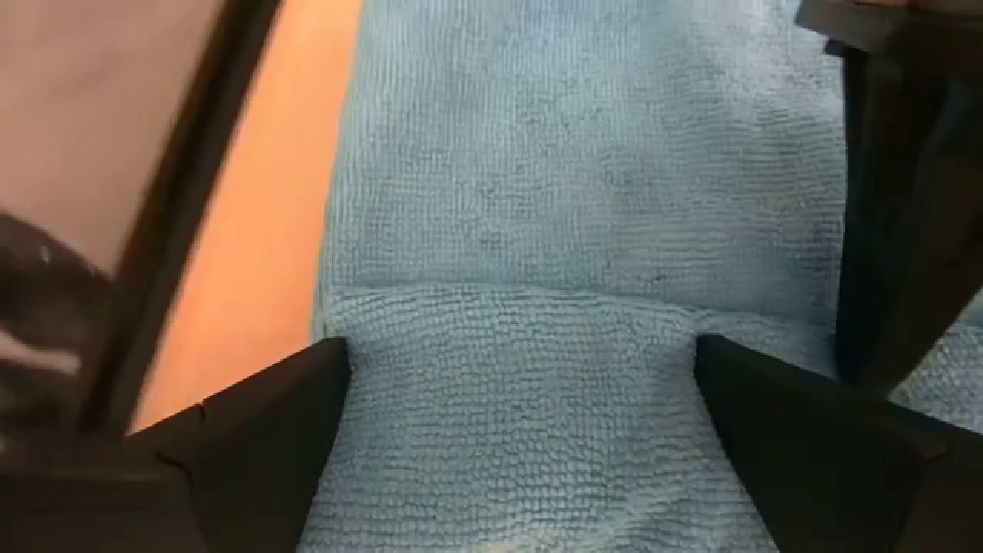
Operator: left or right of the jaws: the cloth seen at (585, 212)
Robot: right
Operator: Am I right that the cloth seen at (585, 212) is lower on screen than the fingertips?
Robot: no
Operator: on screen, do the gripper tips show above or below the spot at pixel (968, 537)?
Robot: above
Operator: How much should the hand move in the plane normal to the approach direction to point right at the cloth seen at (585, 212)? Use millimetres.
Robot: 12 mm right and 28 mm up
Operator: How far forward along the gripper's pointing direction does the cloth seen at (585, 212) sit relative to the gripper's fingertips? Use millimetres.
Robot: 23 mm
